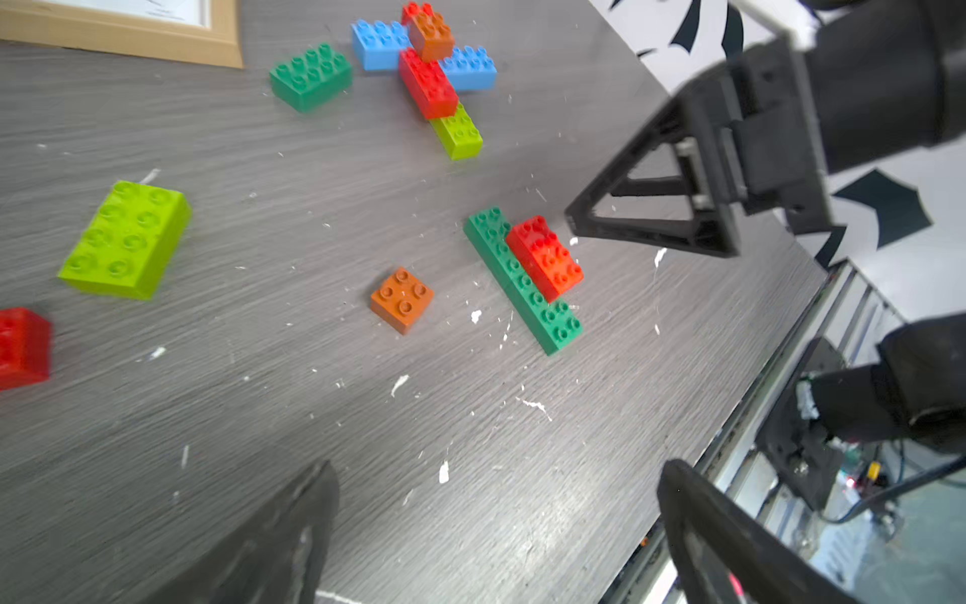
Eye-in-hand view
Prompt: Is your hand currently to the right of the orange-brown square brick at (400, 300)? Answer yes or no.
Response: yes

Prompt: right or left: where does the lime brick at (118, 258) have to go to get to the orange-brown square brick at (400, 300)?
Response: right

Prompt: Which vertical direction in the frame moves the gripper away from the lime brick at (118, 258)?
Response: down

